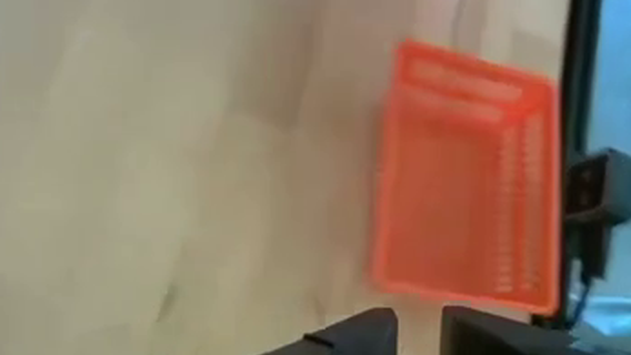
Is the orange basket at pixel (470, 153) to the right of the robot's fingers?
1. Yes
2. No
1
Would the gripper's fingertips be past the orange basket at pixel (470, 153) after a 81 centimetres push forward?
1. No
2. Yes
2
